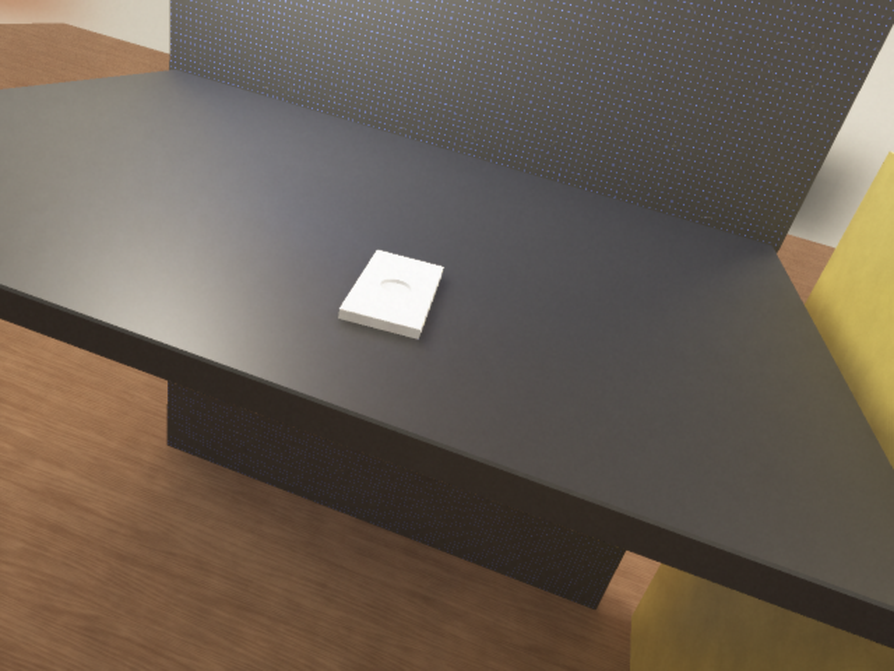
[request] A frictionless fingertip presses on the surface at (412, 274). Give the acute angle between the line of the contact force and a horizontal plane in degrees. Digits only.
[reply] 90
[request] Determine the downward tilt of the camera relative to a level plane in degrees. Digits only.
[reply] 29
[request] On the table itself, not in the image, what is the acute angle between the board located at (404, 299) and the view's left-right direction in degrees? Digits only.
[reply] 82
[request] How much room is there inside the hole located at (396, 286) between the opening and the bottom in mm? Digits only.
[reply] 4
